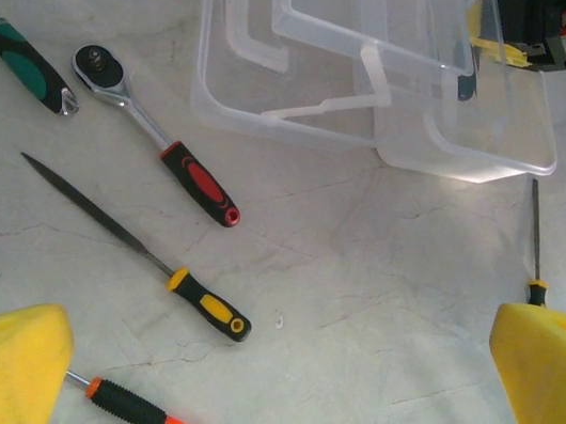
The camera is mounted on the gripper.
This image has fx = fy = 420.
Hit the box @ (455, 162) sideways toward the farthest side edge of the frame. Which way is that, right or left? left
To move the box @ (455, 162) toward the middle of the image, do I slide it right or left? left
